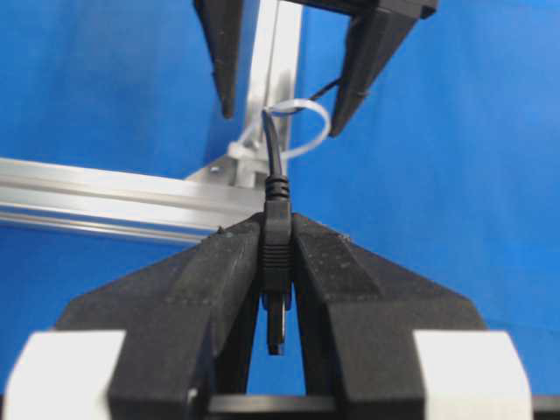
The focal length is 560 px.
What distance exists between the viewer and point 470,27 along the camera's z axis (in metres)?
0.45

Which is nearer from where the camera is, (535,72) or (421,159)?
(421,159)

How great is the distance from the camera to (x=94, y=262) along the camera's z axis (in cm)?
31.7

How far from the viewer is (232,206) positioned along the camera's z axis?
0.32m

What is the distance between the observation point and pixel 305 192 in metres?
0.36

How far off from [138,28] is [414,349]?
1.274 feet

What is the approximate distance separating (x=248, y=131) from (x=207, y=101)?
70 millimetres

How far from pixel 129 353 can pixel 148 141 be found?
30.7cm

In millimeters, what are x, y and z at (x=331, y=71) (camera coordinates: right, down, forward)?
(45, -99, 410)

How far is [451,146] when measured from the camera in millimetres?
388

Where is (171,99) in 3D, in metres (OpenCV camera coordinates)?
(-0.068, -0.073, 0.380)

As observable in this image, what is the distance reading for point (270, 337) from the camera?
148mm

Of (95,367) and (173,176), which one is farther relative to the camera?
(173,176)

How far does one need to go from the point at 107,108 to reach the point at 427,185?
0.717 feet

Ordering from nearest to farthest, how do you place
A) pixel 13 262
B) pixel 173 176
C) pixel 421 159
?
pixel 13 262 → pixel 173 176 → pixel 421 159

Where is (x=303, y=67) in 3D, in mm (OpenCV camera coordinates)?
(24, -101, 408)

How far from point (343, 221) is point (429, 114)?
0.12 meters

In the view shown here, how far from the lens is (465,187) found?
37.3 cm

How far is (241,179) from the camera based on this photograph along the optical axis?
327 mm

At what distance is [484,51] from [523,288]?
0.20 metres

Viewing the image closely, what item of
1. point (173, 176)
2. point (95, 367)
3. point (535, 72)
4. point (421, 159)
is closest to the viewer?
point (95, 367)

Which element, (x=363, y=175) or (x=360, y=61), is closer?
(x=360, y=61)

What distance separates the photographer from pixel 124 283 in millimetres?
86
